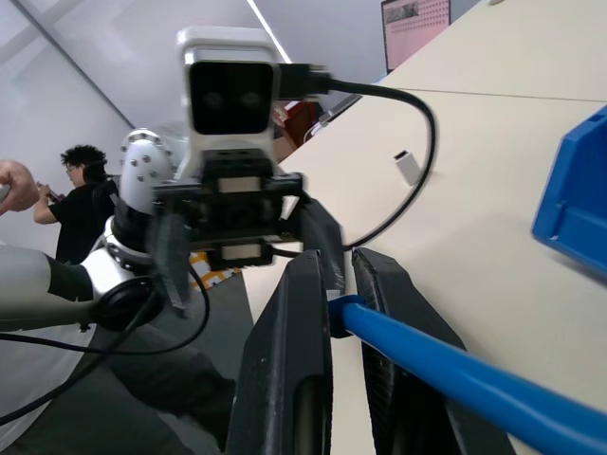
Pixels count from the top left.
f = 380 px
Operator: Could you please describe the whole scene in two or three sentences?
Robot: Black gripper fingers reach over a pale tabletop beside a blue cable-like object, with a white robot arm and its dark gripper close by. A small white object and part of a blue container are on the table. In the background, a person with dark hair and dark clothing is on the left, and a screen is near the top.
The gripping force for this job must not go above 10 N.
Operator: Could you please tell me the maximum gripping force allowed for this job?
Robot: The maximum gripping force allowed is 10 N.
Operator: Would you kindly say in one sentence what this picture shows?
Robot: It shows a close-up robot workspace, with black gripper fingers and a second robot arm meeting around a blue cable-like object at a light-coloured table.
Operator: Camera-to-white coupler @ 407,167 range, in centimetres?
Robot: The camera is 38.9 cm from the white coupler @ 407,167.
